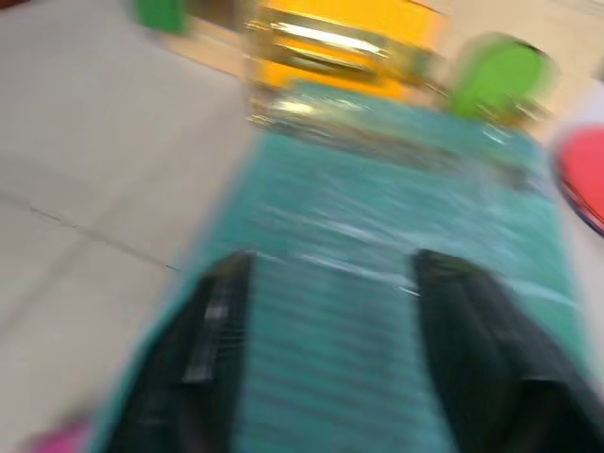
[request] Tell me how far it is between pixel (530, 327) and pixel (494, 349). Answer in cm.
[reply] Around 0.8 centimeters.
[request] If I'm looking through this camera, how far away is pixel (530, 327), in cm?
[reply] Somewhere near 6.4 centimeters.
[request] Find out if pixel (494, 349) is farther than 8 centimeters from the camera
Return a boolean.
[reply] false
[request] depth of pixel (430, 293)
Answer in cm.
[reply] Depth: 8.2 centimeters.
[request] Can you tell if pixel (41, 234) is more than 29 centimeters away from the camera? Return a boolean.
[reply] false
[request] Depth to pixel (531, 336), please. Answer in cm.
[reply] Its depth is about 6.2 centimeters.
